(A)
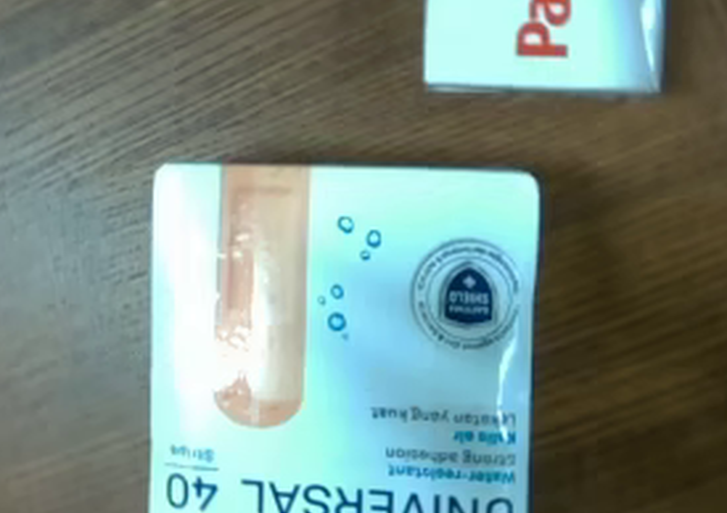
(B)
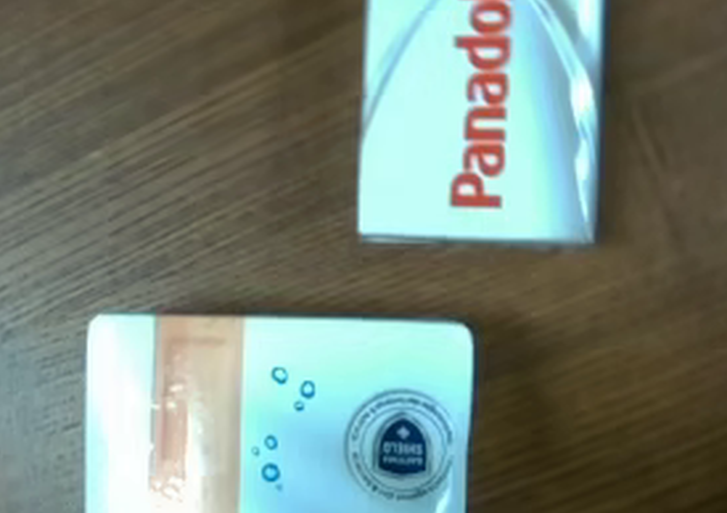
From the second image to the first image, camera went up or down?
Down
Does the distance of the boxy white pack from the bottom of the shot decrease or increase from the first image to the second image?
Decrease
